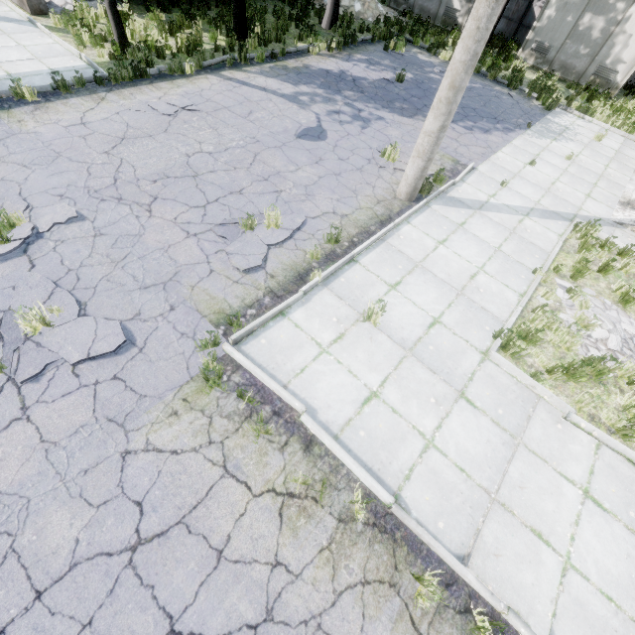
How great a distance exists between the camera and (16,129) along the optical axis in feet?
23.2

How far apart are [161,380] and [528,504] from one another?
5.20 metres

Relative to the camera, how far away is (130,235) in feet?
19.0

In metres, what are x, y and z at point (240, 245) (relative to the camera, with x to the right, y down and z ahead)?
(-1.47, -1.37, 6.05)

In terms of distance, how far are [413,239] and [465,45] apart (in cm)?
340

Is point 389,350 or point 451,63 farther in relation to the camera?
point 451,63

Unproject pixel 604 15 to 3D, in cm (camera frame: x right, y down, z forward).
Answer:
(1353, -1423, 1495)

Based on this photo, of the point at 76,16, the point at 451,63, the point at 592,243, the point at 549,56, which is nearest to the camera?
the point at 451,63

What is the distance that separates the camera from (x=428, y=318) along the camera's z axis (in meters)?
5.79

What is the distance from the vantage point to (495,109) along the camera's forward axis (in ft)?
41.7

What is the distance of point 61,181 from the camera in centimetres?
634

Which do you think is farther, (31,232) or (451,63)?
(451,63)

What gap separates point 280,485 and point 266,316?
95.8 inches

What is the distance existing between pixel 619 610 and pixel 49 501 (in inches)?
259

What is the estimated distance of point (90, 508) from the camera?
11.3ft

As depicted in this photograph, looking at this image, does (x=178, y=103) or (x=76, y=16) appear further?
(x=76, y=16)

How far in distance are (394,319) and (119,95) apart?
31.3 ft

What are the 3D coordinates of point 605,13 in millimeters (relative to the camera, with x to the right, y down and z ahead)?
(13532, -14277, 14906)

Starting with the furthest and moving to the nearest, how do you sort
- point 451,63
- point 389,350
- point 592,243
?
point 592,243, point 451,63, point 389,350

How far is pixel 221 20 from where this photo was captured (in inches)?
521

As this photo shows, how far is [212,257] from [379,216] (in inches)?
153

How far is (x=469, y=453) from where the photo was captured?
4.47 meters

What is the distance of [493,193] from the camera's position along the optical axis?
8.79m
